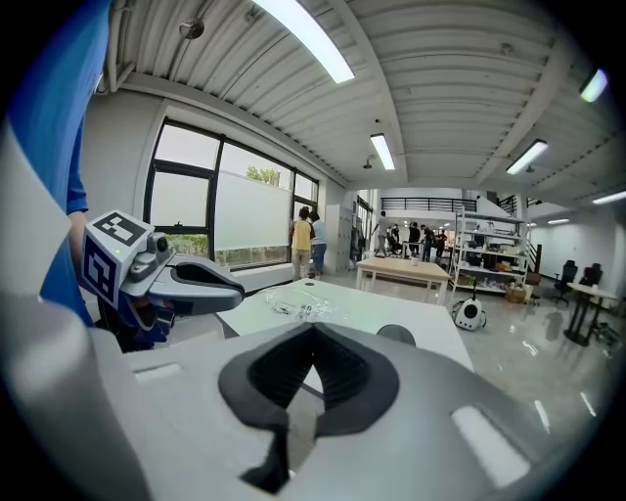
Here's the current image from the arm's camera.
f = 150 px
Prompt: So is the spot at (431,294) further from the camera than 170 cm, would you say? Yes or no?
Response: yes

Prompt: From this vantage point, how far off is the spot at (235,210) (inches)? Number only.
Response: 90.8

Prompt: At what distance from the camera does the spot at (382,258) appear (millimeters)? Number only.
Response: 2133

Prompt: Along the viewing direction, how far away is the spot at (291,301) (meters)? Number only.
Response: 0.611

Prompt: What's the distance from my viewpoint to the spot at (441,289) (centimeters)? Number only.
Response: 118.2

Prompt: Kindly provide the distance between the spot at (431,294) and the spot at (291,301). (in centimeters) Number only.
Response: 351.0

